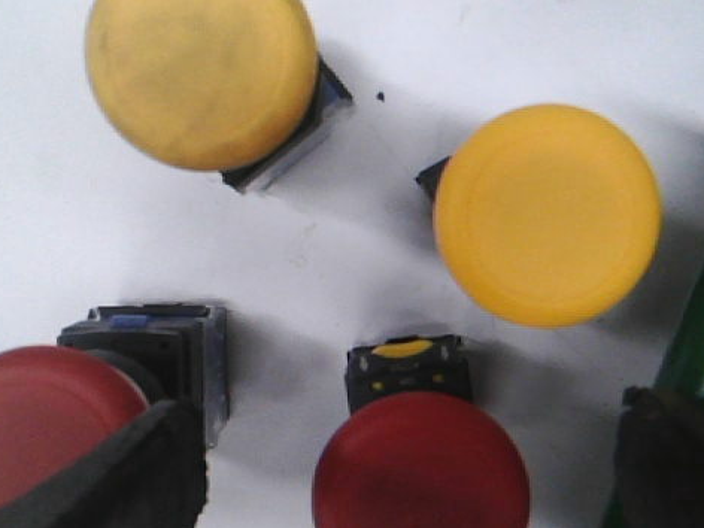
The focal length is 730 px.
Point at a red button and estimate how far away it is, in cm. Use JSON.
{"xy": [419, 488], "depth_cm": 12.7}
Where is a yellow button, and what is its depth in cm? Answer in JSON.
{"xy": [205, 61], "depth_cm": 12.2}
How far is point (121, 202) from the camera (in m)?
0.197
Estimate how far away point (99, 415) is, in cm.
12.5
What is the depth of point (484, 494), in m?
0.127
